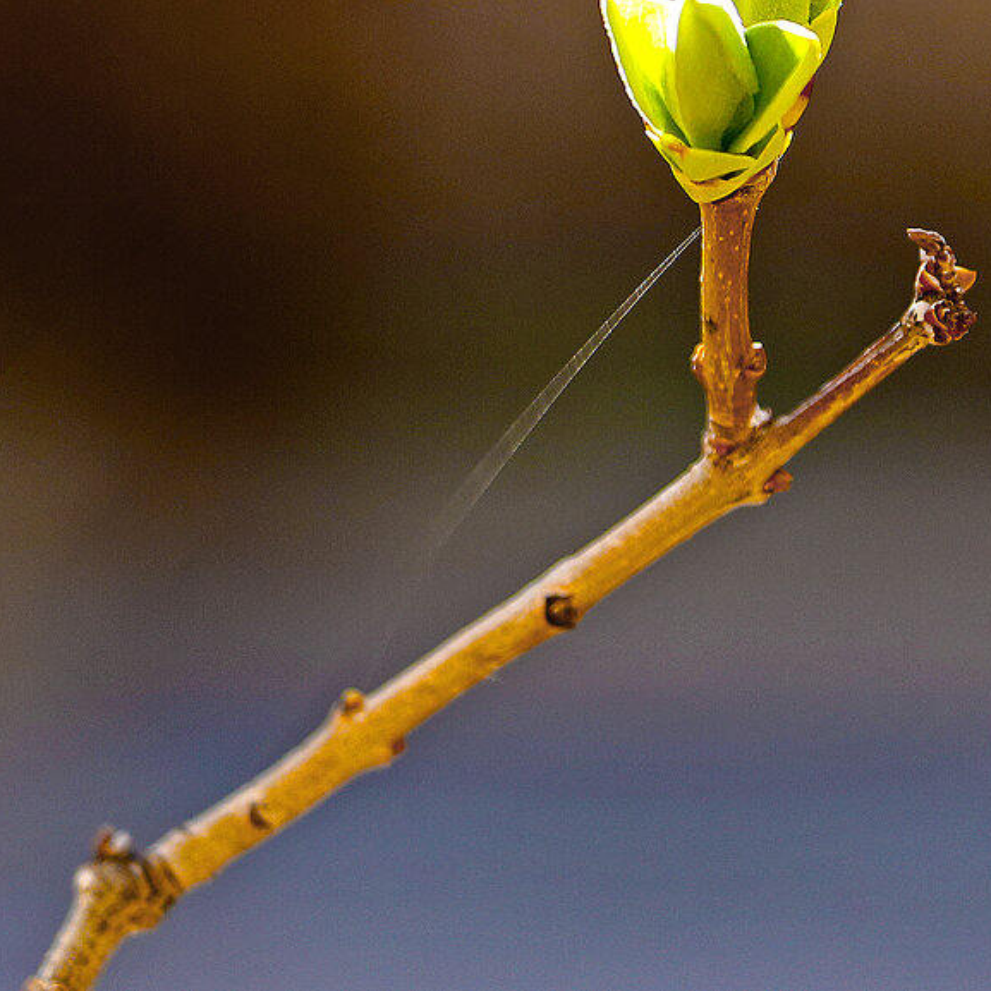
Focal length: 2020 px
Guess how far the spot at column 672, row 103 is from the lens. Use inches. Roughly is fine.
5
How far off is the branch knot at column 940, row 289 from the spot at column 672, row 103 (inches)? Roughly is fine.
1
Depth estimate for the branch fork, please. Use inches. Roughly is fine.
5
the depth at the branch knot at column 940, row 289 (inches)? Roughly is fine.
5
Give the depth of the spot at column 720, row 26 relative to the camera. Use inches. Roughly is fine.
4
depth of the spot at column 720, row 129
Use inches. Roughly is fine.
5
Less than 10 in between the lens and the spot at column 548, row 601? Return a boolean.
true
